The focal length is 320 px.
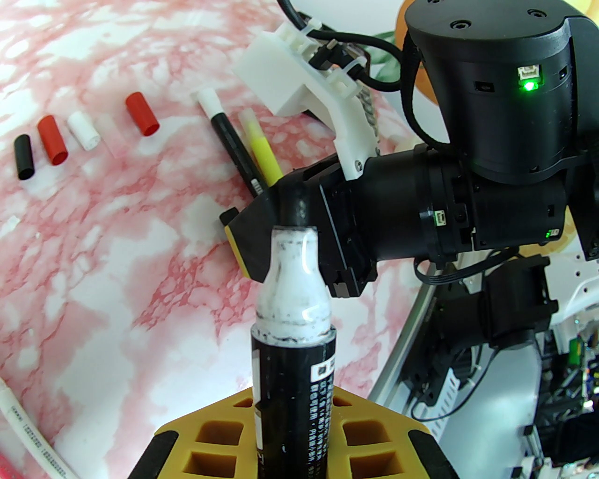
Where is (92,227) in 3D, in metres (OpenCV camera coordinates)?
(-0.128, -0.009, 0.174)

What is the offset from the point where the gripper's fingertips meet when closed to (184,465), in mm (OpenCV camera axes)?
(-18, 2, -40)

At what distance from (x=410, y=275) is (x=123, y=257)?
0.292 m

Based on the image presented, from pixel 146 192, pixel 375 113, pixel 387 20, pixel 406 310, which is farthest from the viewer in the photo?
pixel 387 20

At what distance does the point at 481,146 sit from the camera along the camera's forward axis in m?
0.091

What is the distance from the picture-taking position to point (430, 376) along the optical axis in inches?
11.48

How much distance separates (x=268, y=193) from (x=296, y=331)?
0.115 m

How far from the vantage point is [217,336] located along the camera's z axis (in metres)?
0.199

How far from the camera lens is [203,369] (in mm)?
185

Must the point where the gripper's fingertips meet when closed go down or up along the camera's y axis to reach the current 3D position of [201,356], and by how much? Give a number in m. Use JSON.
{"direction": "down", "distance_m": 0.028}

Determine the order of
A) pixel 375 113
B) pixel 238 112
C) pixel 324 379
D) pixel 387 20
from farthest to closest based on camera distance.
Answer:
pixel 387 20
pixel 375 113
pixel 238 112
pixel 324 379

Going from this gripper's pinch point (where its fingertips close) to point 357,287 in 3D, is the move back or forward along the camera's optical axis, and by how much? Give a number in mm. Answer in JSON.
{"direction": "forward", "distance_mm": 54}

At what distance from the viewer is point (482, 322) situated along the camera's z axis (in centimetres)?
27.7

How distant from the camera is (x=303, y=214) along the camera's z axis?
53 millimetres

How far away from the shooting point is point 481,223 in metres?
0.121

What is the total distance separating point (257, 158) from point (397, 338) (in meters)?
0.218

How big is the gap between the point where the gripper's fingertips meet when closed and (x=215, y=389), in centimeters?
11.4

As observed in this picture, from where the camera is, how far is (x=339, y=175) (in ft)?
0.467

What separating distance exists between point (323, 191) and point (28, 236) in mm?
181

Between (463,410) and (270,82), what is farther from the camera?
(463,410)

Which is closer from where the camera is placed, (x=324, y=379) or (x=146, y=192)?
(x=324, y=379)

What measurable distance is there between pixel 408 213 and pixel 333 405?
0.092 m

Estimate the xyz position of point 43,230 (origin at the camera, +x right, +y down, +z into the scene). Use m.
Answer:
(-0.157, -0.007, 0.152)

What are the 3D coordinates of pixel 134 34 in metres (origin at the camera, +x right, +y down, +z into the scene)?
(-0.164, -0.216, 0.242)

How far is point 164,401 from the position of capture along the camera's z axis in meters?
0.163

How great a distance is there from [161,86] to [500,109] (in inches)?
10.49

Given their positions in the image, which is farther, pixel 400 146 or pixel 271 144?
pixel 400 146
